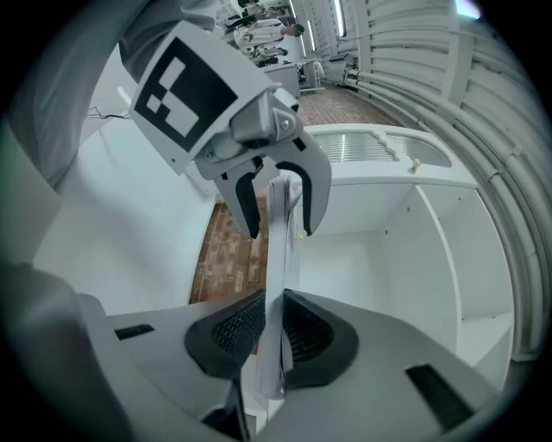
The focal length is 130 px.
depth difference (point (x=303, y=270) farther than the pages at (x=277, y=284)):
294 mm
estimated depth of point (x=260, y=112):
61 mm
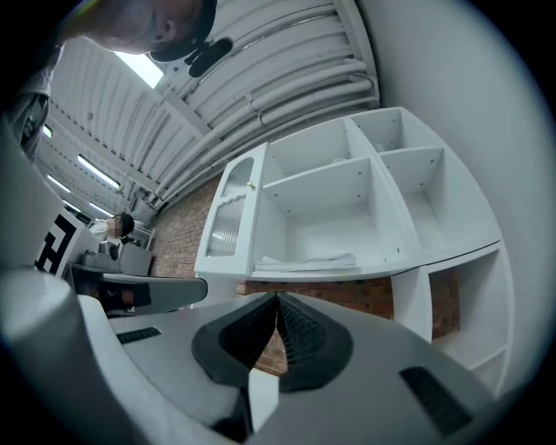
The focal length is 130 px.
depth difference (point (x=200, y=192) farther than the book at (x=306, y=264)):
1324 mm
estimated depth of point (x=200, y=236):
1129 mm
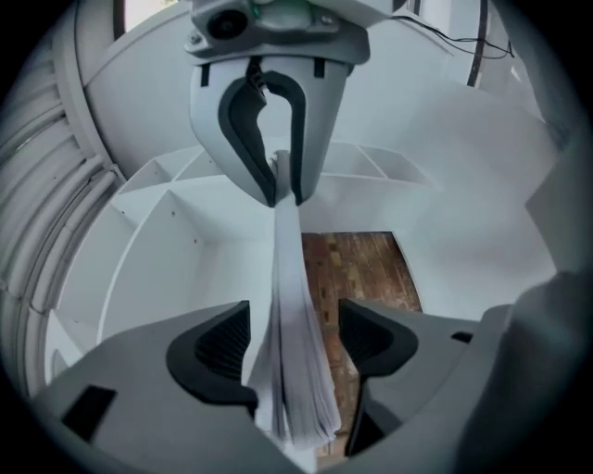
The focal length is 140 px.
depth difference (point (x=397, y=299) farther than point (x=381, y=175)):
89 mm
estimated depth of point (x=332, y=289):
456 mm
